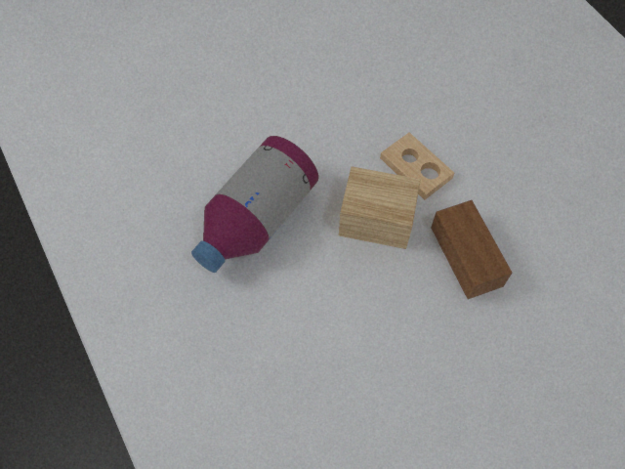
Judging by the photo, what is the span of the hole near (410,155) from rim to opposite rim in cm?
2 centimetres
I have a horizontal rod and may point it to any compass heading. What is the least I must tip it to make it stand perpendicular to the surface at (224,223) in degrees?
53 degrees
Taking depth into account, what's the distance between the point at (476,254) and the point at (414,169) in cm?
12 centimetres
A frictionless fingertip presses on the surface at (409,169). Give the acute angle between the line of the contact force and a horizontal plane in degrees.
89 degrees
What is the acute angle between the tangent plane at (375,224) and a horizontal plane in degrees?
89 degrees
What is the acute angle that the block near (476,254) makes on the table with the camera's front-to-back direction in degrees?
20 degrees
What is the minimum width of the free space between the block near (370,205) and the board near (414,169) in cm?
1 centimetre
